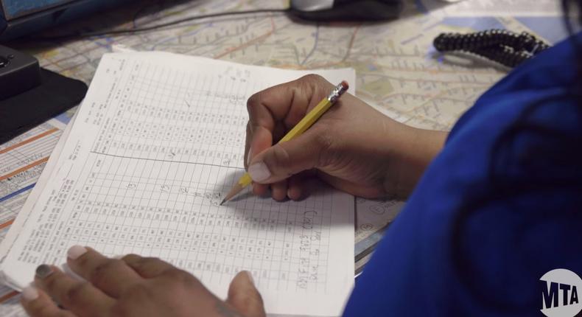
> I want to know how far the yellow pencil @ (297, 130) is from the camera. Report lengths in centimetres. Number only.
73.7
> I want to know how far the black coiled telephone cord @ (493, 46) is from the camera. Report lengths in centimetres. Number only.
96.4
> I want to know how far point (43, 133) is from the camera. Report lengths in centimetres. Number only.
79.5
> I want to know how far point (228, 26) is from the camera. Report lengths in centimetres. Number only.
99.8
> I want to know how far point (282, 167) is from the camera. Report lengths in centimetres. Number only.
72.1
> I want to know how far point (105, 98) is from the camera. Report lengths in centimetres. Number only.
81.5
